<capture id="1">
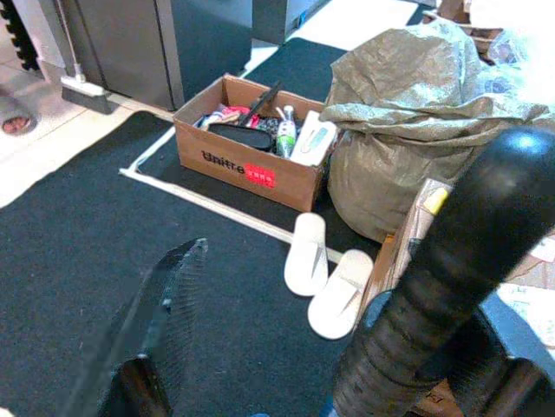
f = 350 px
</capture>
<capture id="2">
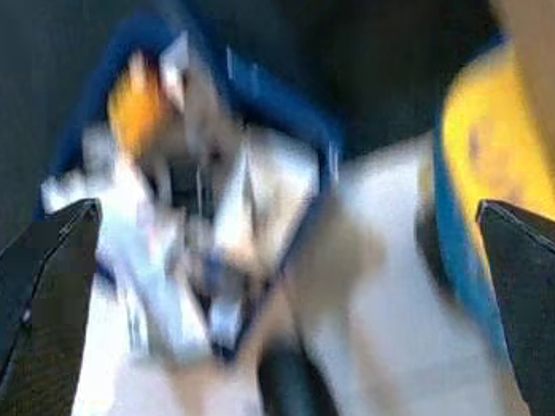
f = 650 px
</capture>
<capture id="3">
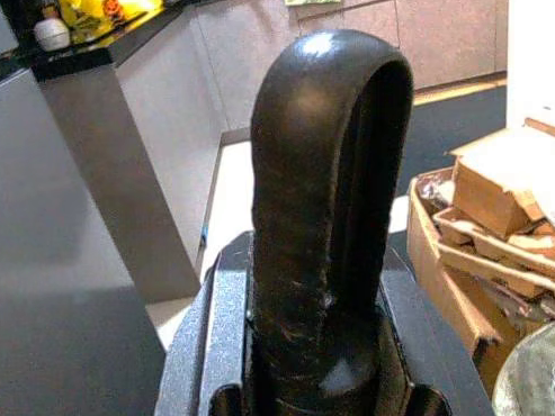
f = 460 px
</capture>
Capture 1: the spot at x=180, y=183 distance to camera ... 1.078 m
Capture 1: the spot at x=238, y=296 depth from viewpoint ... 0.838 m
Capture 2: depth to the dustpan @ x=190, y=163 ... 0.621 m
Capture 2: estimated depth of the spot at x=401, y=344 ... 0.665 m
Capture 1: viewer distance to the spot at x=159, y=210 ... 1.002 m
